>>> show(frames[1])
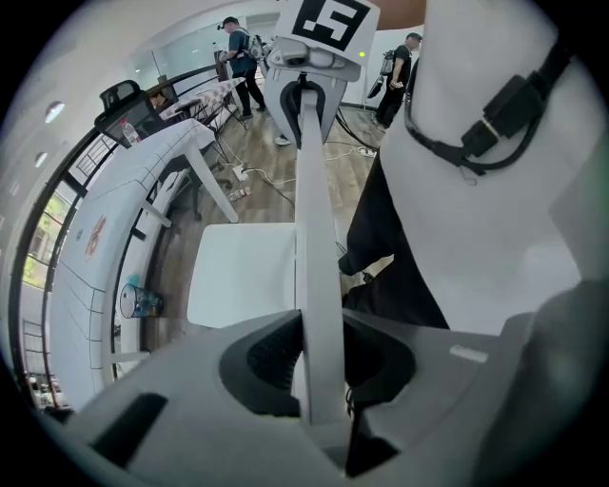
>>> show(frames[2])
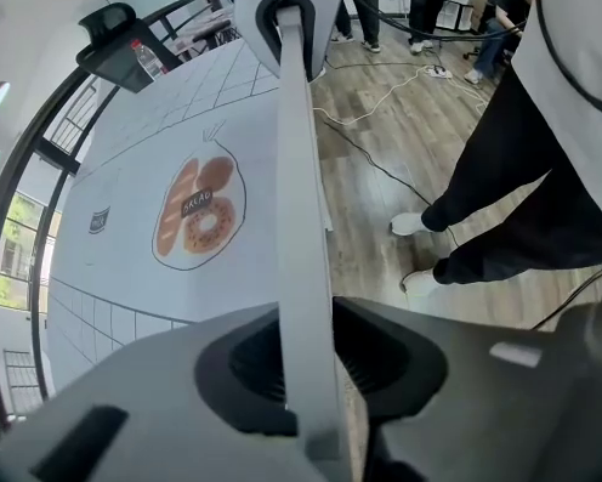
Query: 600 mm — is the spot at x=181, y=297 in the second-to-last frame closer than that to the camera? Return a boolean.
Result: False
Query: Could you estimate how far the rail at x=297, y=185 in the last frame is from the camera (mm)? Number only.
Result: 98
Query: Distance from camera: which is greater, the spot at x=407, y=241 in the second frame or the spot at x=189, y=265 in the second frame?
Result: spot at x=407, y=241 in the second frame
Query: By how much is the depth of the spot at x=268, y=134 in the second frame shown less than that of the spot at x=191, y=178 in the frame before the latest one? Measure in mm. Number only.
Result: 804
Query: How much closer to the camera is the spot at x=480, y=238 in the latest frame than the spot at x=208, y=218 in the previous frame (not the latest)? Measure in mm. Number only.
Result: 652
